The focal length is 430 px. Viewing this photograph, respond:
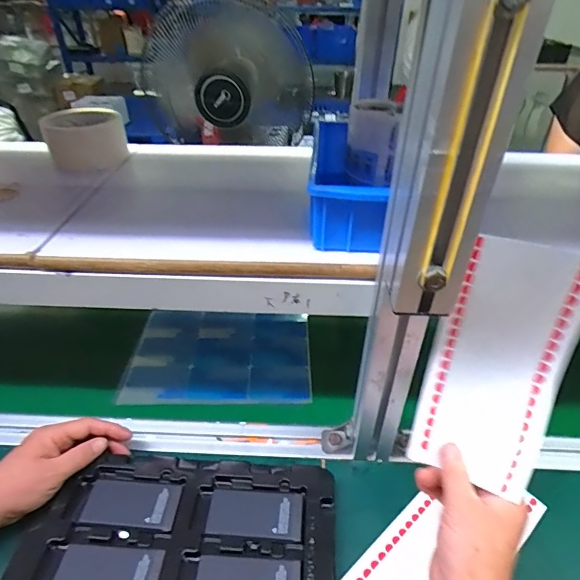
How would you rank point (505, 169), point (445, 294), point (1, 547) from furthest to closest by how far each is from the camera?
point (505, 169)
point (1, 547)
point (445, 294)

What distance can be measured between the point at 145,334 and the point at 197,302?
10.37 inches

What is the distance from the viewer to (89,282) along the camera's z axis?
382mm

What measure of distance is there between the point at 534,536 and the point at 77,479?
1.473 ft

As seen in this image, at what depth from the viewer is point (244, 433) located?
0.500 metres

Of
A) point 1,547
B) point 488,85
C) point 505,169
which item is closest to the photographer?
point 488,85

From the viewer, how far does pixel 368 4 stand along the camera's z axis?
0.517 metres

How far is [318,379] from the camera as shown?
755 millimetres

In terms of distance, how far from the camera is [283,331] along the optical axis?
2.069ft

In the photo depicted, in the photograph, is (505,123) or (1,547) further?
(1,547)

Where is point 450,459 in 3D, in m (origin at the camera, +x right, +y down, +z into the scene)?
(0.137, 0.144, 0.364)

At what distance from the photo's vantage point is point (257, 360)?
59.1 centimetres

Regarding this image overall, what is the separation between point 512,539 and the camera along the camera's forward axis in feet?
1.018

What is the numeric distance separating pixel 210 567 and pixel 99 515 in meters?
0.117

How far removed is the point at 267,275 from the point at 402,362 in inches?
5.65

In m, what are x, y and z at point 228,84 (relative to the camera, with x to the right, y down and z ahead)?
(-0.142, -0.474, 0.981)

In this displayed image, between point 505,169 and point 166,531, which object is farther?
point 505,169

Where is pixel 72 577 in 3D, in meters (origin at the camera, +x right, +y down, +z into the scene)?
(-0.185, 0.244, 0.361)

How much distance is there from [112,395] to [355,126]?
0.429 m

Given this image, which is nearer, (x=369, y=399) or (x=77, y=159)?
(x=369, y=399)

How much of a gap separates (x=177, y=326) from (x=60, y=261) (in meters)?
0.277

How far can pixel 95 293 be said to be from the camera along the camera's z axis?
389 mm

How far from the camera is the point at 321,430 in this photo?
0.502 metres
